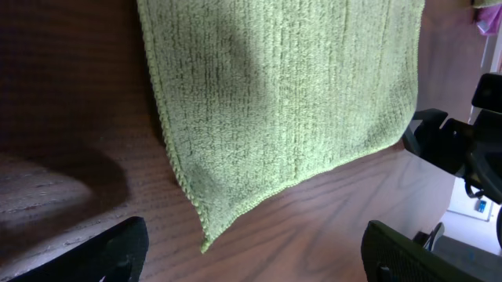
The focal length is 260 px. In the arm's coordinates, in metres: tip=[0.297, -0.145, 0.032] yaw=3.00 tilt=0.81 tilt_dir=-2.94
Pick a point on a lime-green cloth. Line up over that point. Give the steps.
Lime-green cloth: pixel (283, 74)
Going straight down, the gripper lands at: (218, 212)
Error right in the picture ≈ 0.062 m
Error up in the picture ≈ 0.059 m
Picture right, in the arm's axes = (cos(yaw), sin(yaw)) = (cos(3.00), sin(3.00)) = (-0.990, 0.141)
Picture up, in the arm's axes = (-sin(yaw), cos(yaw)) = (-0.141, -0.990)
Move = error right * picture right + error up * picture up = 0.062 * (-0.990, 0.141) + 0.059 * (-0.141, -0.990) = (-0.070, -0.050) m
New position = tip + move = (0.297, -0.145) + (-0.070, -0.050) = (0.227, -0.195) m
Distance to move = sqrt((-0.070)^2 + (-0.050)^2) = 0.086 m
Lined up already (within 0.02 m)? 0.086 >= 0.02, so no
